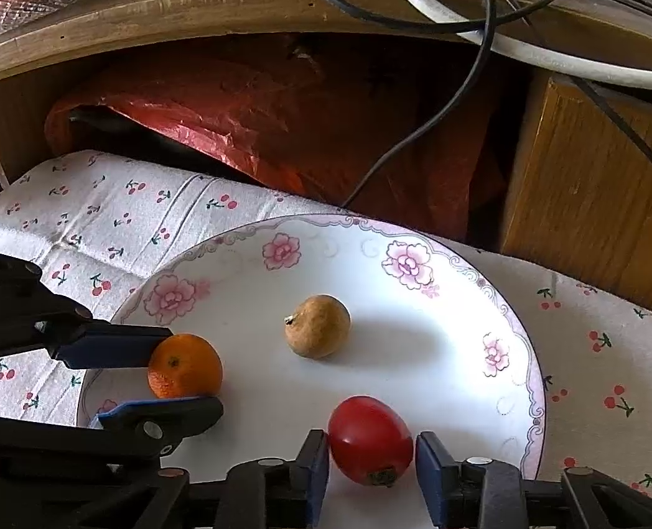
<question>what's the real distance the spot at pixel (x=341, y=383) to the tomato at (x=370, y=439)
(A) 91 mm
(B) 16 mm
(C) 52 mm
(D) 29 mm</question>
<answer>(C)</answer>
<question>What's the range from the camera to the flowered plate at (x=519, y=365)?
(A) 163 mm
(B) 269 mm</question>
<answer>(A)</answer>
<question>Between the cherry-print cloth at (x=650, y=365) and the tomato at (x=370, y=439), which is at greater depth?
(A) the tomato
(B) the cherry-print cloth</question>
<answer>(B)</answer>
